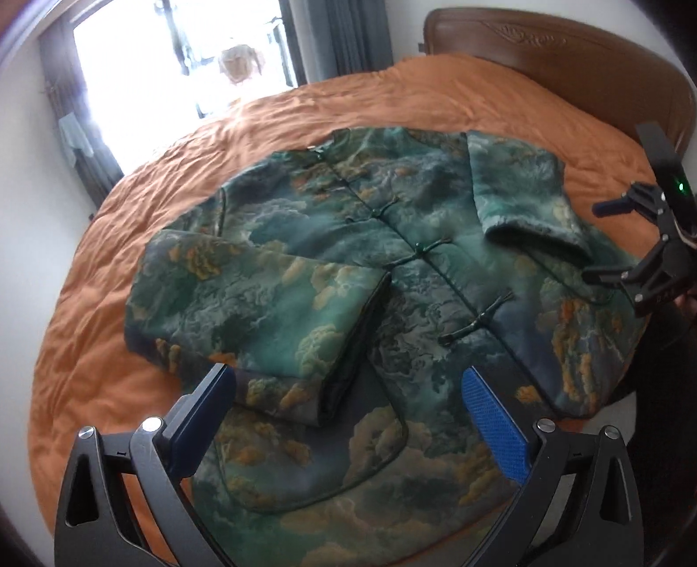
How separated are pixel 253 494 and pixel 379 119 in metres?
0.778

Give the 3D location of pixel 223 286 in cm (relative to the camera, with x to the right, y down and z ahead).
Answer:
(-12.7, 0.3, 25.6)

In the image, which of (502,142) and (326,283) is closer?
(326,283)

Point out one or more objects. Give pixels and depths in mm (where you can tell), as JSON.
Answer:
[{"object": "carved wooden headboard", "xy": [570, 54]}, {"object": "orange quilt", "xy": [393, 93], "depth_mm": 871}, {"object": "green padded jacket", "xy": [406, 279], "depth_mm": 243}]

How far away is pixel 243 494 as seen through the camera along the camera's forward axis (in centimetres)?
13.3

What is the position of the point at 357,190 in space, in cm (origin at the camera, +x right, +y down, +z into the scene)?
(1.3, -13.4, 37.6)

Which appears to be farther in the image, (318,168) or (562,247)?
(318,168)

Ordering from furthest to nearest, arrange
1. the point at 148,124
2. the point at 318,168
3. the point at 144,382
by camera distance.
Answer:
the point at 148,124 → the point at 318,168 → the point at 144,382

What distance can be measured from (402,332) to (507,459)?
0.145m

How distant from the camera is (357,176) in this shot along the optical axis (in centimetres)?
40.1

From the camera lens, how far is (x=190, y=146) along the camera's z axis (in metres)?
0.781

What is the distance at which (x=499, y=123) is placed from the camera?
59.0 cm

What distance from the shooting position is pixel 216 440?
16.5 centimetres

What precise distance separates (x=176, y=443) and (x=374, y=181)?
1.272ft

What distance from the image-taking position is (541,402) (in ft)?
0.478

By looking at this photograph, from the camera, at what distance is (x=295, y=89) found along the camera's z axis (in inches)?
48.16

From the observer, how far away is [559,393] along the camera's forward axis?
0.143 m

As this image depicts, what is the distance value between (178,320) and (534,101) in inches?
47.27
